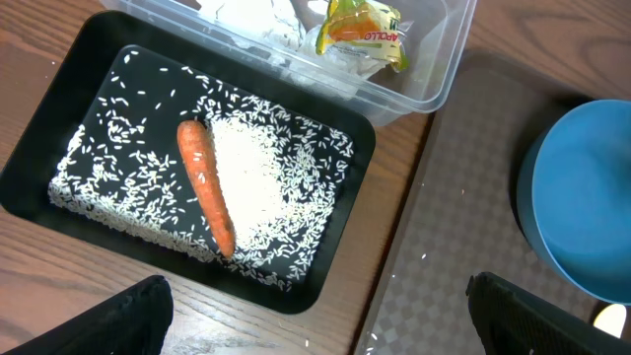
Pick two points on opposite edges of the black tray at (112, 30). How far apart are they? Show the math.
Physical size: about 27.8 cm
Edge pixels: (40, 102), (344, 224)
Size in pixels = sqrt((344 - 40)^2 + (224 - 102)^2) = 328 px
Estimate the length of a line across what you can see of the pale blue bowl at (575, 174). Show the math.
Physical size: about 17.9 cm
Edge pixels: (573, 109), (573, 283)
Size in pixels = 283 - 109 = 174 px
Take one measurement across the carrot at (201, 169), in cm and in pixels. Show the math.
Physical size: about 12.2 cm
Edge pixels: (189, 121), (222, 252)
Size in pixels = sqrt((222 - 189)^2 + (252 - 121)^2) = 135 px
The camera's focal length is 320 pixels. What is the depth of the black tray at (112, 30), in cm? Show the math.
Distance from the camera = focal length * physical size / size in pixels = 320 * 27.8 / 328 = 27.1 cm
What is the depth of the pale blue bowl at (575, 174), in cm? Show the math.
Distance from the camera = focal length * physical size / size in pixels = 320 * 17.9 / 174 = 32.9 cm
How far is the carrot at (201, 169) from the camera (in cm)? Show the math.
Distance from the camera = focal length * physical size / size in pixels = 320 * 12.2 / 135 = 28.9 cm
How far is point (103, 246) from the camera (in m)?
0.27
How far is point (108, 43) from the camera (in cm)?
29.4
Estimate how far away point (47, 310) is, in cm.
28.0
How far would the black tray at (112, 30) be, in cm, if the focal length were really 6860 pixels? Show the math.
Distance from the camera = focal length * physical size / size in pixels = 6860 * 27.8 / 328 = 581.4 cm
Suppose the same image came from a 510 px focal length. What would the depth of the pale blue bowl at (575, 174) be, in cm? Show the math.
Distance from the camera = focal length * physical size / size in pixels = 510 * 17.9 / 174 = 52.5 cm
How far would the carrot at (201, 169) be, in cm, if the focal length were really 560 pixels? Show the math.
Distance from the camera = focal length * physical size / size in pixels = 560 * 12.2 / 135 = 50.6 cm
